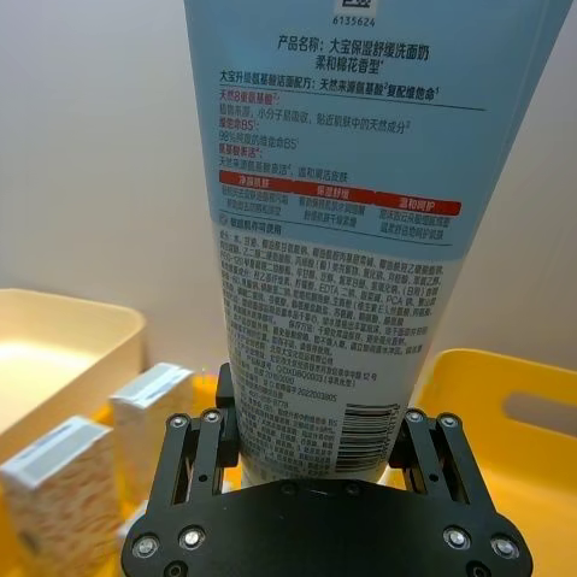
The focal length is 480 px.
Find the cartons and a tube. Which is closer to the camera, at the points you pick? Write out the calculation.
Cartons: at (56, 480), depth: about 27.8 cm
Tube: at (339, 239), depth: about 10.1 cm
Comparison: 10.1 < 27.8
Closer: tube
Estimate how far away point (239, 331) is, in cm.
12.5
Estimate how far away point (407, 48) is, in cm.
7.9
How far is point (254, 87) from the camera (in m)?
0.089
